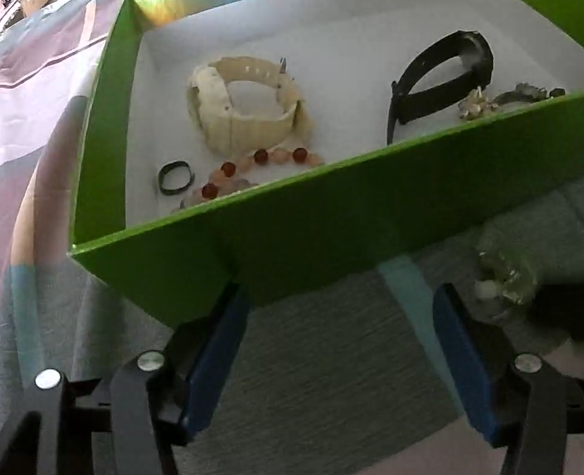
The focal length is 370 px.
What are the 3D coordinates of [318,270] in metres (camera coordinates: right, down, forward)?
(0.010, 0.013, 0.141)

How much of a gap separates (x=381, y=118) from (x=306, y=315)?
0.116 m

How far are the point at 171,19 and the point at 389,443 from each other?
0.892 feet

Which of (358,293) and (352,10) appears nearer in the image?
(358,293)

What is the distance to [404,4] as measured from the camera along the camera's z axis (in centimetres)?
25.0

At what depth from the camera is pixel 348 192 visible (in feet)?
0.340

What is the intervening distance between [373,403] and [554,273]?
0.099 m

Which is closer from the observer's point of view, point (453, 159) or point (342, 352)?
point (453, 159)

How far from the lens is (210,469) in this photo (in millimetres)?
122

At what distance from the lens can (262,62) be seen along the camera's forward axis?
0.203 metres

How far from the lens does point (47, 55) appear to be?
1.083 ft

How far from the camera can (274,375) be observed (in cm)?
14.0

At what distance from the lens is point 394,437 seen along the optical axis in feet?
0.396

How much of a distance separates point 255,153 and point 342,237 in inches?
3.28

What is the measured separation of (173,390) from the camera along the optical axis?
0.075 metres

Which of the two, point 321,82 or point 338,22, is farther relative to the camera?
point 338,22

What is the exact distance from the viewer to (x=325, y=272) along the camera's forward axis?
14.4 cm

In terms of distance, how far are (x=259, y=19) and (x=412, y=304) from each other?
218mm

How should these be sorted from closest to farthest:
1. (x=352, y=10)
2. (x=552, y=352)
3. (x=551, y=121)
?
(x=551, y=121) < (x=552, y=352) < (x=352, y=10)

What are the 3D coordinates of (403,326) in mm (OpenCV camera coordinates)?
(44, 36, 142)

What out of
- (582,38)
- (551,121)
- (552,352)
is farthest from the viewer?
(582,38)

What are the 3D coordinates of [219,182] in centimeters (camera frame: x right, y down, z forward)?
(-3.6, -2.6, 17.8)

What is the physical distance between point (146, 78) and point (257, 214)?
0.585ft
